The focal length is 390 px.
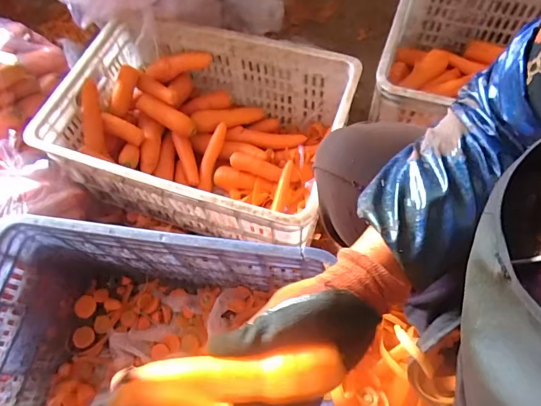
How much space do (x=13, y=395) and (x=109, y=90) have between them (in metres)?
0.62

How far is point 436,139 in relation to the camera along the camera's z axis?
1.079 feet

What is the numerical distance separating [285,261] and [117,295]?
0.43 metres

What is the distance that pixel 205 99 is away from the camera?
0.91 metres

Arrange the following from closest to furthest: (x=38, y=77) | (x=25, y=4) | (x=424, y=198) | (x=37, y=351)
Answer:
(x=424, y=198), (x=37, y=351), (x=38, y=77), (x=25, y=4)

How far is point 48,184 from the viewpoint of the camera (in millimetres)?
733

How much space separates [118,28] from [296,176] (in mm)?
504

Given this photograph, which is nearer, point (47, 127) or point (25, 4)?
point (47, 127)

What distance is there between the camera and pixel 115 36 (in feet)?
2.75

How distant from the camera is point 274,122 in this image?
3.185ft

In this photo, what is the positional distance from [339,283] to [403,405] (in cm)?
30.6

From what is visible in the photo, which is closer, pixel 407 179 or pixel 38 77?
pixel 407 179

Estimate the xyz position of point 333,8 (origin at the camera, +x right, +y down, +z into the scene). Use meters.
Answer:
(0.206, -0.637, 1.276)

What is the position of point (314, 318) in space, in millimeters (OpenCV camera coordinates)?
(31, 82, 276)

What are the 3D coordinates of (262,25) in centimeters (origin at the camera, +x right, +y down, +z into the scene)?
(-2.2, -49.7, 109.4)

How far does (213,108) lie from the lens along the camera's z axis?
0.91 m

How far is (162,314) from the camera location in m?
0.76

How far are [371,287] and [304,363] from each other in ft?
0.25

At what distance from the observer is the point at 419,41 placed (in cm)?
100.6

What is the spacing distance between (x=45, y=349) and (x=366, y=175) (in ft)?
2.25

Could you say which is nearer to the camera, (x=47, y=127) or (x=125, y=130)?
(x=47, y=127)

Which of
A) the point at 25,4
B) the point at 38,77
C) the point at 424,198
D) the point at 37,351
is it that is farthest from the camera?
the point at 25,4

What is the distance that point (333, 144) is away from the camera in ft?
1.36
